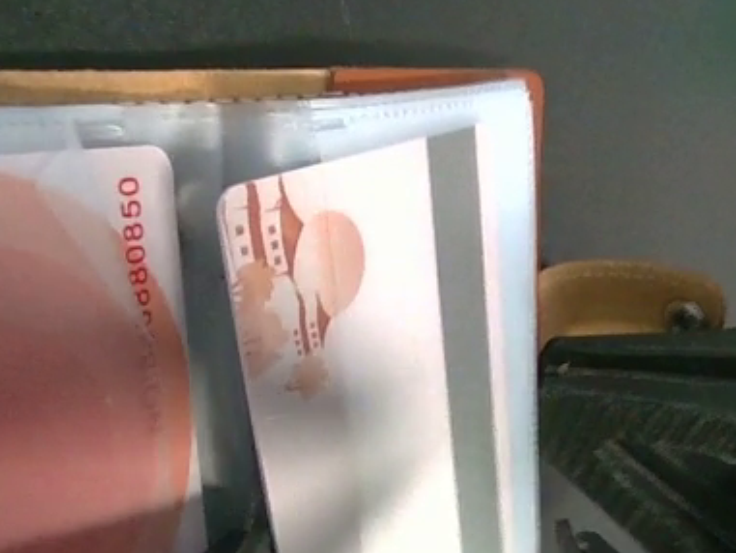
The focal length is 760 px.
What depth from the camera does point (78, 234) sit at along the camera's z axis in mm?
69

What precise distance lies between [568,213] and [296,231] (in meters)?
0.097

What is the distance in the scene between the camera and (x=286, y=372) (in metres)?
0.088

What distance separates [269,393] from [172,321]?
1.5 centimetres

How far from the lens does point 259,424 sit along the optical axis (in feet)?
0.280

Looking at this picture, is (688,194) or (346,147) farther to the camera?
(688,194)

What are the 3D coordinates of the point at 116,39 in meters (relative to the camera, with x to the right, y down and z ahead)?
(-0.027, -0.025, 0.083)

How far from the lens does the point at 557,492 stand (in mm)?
174

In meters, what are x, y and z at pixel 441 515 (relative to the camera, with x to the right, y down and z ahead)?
(0.011, 0.036, 0.112)

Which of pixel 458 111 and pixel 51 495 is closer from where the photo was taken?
pixel 51 495

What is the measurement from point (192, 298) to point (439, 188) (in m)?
0.040

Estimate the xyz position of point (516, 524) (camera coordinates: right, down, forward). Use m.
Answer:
(0.026, 0.043, 0.128)

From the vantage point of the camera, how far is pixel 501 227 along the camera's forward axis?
115 millimetres

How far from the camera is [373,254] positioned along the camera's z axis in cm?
9.7

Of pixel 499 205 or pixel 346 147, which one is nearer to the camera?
pixel 346 147

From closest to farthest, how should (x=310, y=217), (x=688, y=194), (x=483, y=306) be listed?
(x=310, y=217), (x=483, y=306), (x=688, y=194)

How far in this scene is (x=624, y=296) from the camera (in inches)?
5.83

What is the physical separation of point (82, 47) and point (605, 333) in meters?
0.111

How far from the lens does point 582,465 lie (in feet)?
0.463

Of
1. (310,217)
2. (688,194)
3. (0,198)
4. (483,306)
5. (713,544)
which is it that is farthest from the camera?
(688,194)

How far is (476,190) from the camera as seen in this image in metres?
0.111

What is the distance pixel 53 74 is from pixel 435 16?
6.9 centimetres
